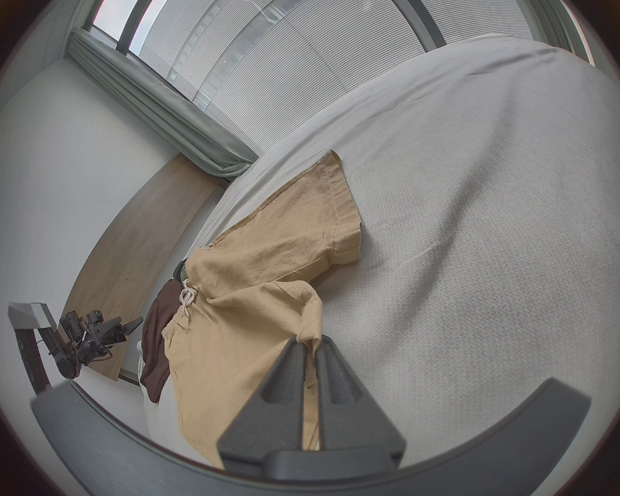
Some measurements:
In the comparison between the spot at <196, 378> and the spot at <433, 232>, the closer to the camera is the spot at <433, 232>.
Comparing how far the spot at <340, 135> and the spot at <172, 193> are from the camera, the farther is the spot at <172, 193>.
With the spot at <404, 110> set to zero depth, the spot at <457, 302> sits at -148 mm.
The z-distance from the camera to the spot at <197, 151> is 973 mm.
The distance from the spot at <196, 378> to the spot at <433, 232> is 315 mm.
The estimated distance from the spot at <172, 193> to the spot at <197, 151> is 332 mm.
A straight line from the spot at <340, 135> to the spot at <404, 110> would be 142 mm long.
